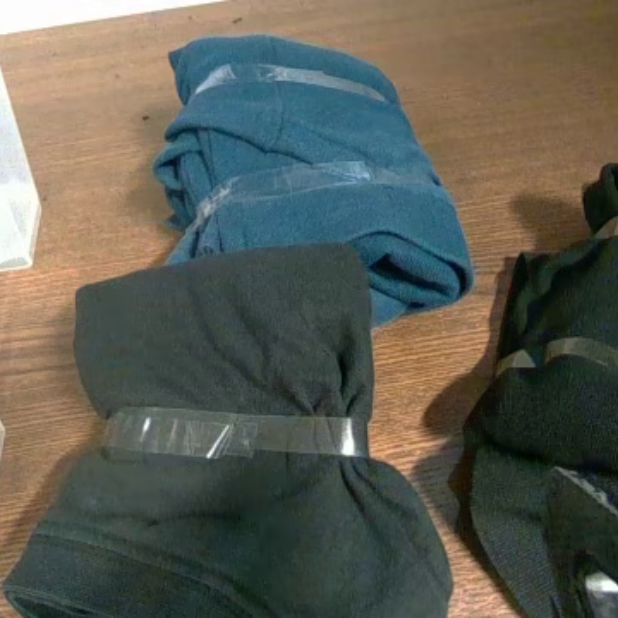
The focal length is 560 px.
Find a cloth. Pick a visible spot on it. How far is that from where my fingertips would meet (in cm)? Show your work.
Where the fingertips would meet: at (234, 511), depth: about 9.5 cm
Cloth: at (272, 126), depth: about 27.2 cm
Ahead = object depth - fingertip depth = 27.2 - 9.5 = 17.7 cm
Right of the fingertips: about 1.8 cm
Down from the fingertips: about -12.3 cm
Distance = sqrt(ahead^2 + right^2 + down^2) = sqrt(17.7^2 + 1.8^2 + (-12.3)^2) = 21.6 cm
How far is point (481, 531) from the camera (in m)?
0.19
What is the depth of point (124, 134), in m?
0.40
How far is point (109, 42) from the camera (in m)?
0.51
